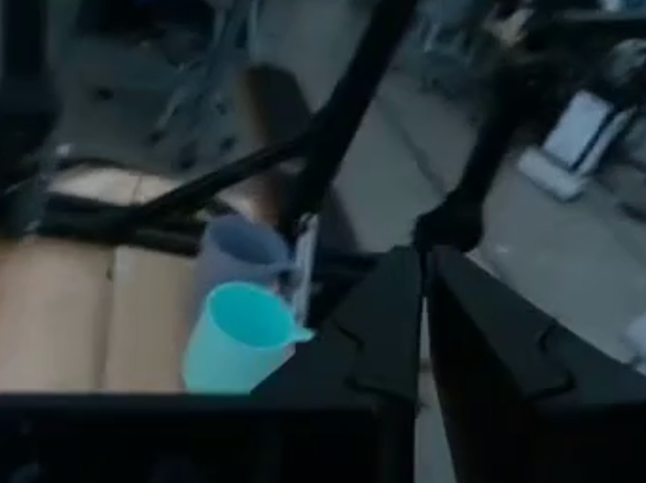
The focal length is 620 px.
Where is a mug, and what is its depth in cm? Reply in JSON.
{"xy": [247, 336], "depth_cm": 58.5}
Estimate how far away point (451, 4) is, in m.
5.275
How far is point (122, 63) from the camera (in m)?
3.355
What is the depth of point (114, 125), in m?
2.923
